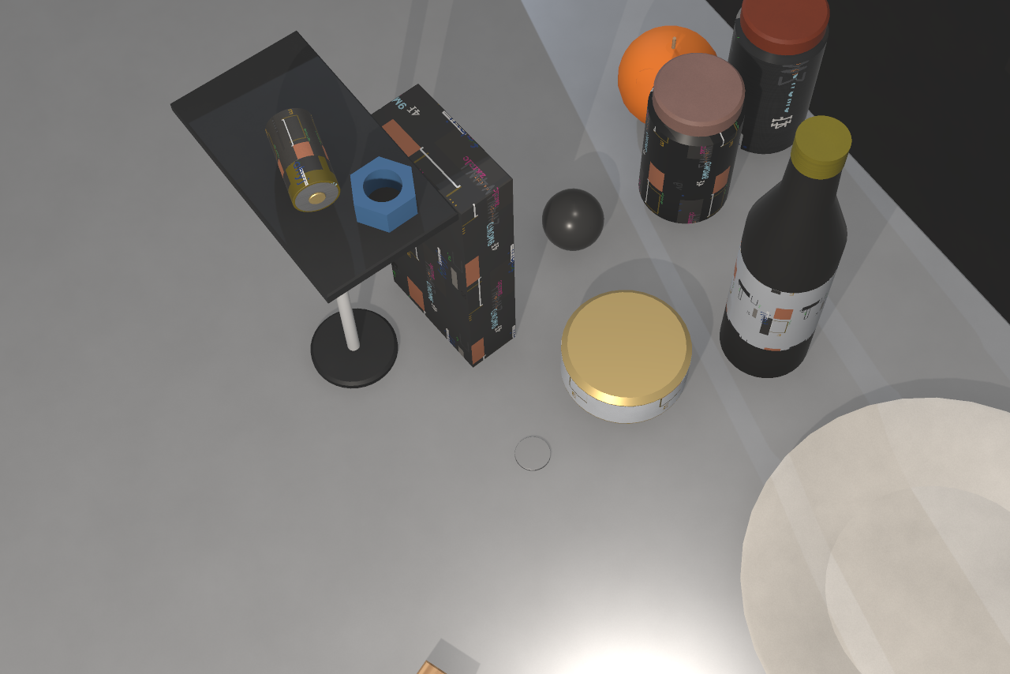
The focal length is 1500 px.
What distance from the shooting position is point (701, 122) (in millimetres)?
945

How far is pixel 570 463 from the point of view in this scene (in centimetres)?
96.7

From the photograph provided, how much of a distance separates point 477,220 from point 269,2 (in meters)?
0.391

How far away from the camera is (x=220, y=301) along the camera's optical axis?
1.027 m

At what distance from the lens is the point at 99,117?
1101 millimetres

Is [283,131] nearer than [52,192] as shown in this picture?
Yes

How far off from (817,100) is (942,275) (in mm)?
656

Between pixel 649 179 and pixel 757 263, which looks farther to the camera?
pixel 649 179

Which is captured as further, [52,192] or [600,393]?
[52,192]

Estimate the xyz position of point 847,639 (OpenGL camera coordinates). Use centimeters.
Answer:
(20.7, -18.3, -90.6)

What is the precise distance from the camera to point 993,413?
0.956m

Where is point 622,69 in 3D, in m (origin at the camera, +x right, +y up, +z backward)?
(0.083, 0.189, -1.056)

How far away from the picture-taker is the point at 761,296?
907 millimetres

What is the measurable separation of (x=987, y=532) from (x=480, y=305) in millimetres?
348

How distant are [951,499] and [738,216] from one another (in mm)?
245

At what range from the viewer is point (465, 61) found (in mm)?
1120

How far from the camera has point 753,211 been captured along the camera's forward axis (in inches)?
34.73
